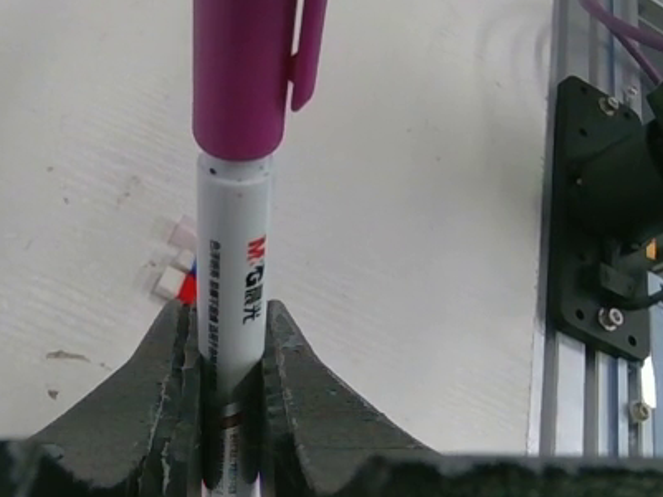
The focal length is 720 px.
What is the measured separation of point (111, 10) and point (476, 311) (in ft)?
0.806

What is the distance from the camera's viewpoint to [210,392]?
10.8 centimetres

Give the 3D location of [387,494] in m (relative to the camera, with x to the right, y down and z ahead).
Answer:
(0.003, 0.012, 0.037)

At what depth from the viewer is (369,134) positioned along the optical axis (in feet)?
1.329

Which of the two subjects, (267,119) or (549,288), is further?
(549,288)

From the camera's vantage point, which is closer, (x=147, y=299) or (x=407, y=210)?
(x=147, y=299)

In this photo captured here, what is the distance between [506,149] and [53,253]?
286 mm

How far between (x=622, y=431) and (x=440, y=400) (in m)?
0.121

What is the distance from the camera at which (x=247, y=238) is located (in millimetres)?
91

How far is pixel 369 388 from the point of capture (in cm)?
34.1

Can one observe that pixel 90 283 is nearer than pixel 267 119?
No

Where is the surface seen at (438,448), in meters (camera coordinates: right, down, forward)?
(0.049, 0.094, 0.348)

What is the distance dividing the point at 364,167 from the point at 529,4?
0.756ft

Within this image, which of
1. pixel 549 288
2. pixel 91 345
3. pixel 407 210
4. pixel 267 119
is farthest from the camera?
pixel 549 288

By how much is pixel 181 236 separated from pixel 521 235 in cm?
21.0

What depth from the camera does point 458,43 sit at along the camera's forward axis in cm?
47.6

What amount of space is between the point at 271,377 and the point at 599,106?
46.4 cm

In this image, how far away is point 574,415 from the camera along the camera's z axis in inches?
15.78

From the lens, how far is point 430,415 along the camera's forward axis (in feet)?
1.159

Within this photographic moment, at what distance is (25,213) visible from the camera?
0.946 ft

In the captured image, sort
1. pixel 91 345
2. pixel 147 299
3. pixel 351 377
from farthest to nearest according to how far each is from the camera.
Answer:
pixel 351 377
pixel 147 299
pixel 91 345

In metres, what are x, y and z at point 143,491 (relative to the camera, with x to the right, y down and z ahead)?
(-0.016, 0.021, 0.059)

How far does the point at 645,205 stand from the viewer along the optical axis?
43.2 cm
